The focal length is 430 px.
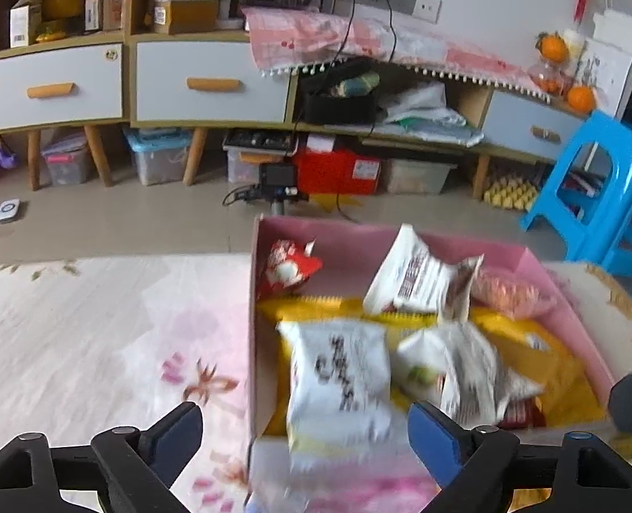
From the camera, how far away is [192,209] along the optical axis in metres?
1.016

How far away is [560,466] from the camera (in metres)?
0.071

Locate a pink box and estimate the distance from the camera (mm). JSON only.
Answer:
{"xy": [577, 330], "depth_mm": 289}

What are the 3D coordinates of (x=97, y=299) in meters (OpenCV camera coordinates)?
(-0.165, 0.029, 0.295)

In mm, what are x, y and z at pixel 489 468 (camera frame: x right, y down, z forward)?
(37, 43, 76)

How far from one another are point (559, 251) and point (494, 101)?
495 mm

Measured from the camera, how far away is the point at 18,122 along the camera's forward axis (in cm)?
83.6

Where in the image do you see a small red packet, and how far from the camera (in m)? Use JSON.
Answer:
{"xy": [287, 267], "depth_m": 0.297}

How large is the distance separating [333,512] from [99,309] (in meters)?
0.216

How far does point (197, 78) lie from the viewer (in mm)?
908

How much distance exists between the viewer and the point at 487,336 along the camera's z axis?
251 millimetres

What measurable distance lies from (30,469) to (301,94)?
1026mm

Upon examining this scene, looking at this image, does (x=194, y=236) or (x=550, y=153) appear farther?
(x=550, y=153)

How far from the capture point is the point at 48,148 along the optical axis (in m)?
0.959

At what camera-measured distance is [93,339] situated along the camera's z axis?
26.5cm

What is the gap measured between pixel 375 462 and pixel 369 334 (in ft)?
0.223

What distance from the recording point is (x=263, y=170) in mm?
922

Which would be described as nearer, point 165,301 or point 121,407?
point 121,407

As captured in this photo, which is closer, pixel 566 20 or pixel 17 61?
pixel 17 61

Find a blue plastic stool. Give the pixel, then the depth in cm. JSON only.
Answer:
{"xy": [612, 195], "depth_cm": 91.1}
